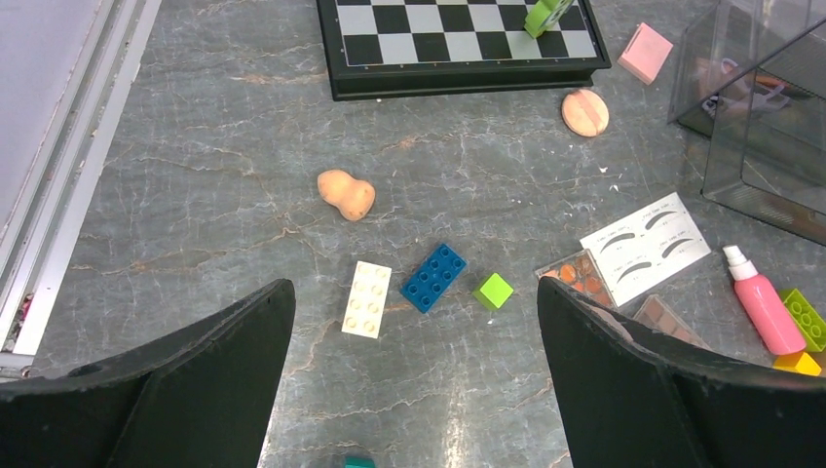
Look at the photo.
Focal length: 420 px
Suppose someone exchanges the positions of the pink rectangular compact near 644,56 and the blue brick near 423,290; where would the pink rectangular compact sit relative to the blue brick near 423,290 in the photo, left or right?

Left.

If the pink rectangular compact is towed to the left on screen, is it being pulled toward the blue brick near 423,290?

Yes.

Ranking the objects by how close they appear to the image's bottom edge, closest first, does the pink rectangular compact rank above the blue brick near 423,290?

No.

